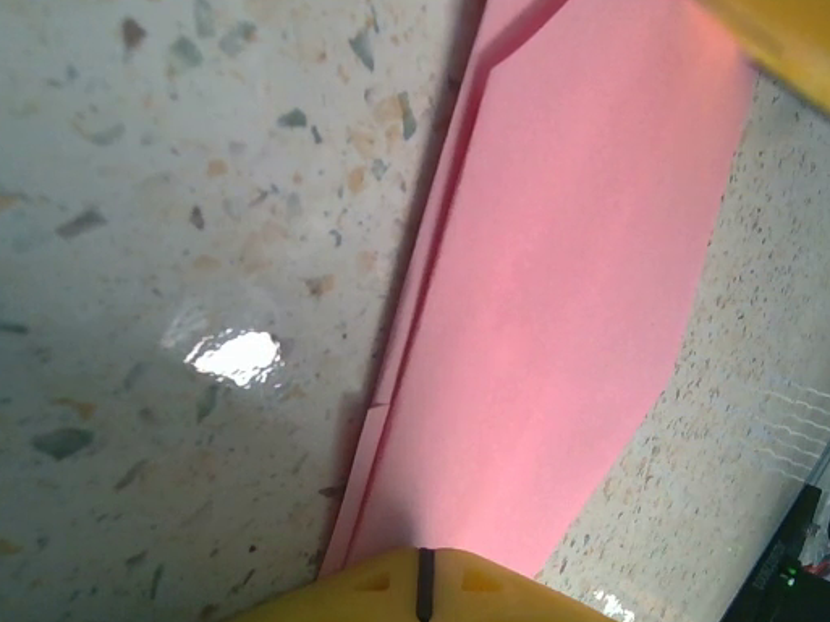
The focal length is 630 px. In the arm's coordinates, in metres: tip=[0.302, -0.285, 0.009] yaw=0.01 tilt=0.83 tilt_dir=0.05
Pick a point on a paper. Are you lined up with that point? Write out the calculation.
Paper: at (578, 287)
Going straight down, the gripper lands at: (409, 572)
Offset right in the image: about 0.040 m
Offset up in the image: about 0.035 m
Image right, in the arm's axes = (cos(yaw), sin(yaw)) = (cos(0.01), sin(0.01)) = (1.000, 0.010)
Image up, in the arm's axes = (-sin(yaw), cos(yaw)) = (-0.010, 1.000)
Move = offset right * image right + offset up * image up = 0.040 * (1.000, 0.010) + 0.035 * (-0.010, 1.000) = (0.040, 0.035) m
Target = tip + move = (0.302, -0.285) + (0.040, 0.035) = (0.342, -0.250) m
Length of the move = sqrt(0.040^2 + 0.035^2) = 0.053 m
Lined up (within 0.02 m)? 0.053 >= 0.02, so no
